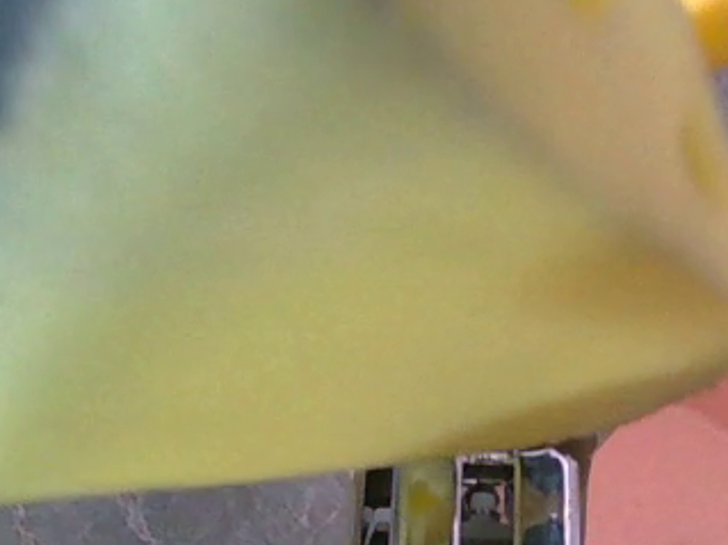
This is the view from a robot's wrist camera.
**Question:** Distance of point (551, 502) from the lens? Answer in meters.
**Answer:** 0.068

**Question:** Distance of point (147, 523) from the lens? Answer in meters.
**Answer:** 0.233

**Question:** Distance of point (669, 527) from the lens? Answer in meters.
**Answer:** 0.246

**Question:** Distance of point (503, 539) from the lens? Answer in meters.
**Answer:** 0.067

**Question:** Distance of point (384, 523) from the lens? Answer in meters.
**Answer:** 0.072

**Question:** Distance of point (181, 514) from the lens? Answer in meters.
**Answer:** 0.234

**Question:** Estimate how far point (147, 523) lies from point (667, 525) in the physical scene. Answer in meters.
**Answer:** 0.143

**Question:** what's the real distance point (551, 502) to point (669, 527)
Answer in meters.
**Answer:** 0.201

